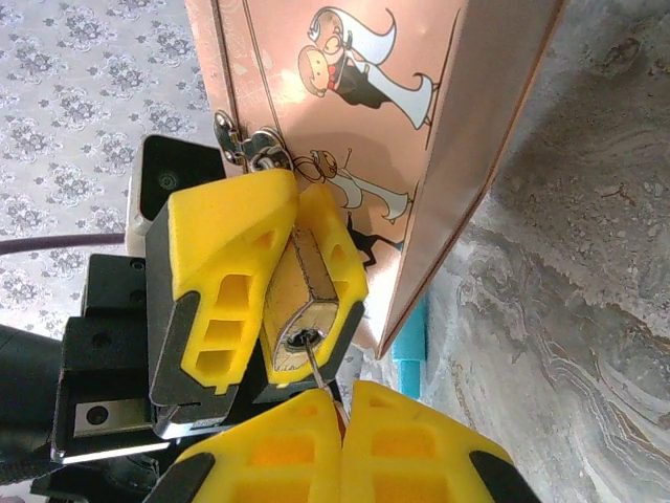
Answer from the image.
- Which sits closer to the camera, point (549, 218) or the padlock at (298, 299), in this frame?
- It looks like the padlock at (298, 299) is nearer.
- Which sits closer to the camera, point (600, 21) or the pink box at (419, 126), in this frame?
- It looks like the pink box at (419, 126) is nearer.
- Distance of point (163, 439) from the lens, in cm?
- Roughly 13.6 centimeters from the viewpoint.
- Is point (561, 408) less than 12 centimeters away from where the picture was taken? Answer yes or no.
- No.
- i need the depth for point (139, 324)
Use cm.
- Depth: 14.5 centimeters.
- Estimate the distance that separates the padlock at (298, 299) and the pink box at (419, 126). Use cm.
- I'd say 5.2 centimeters.
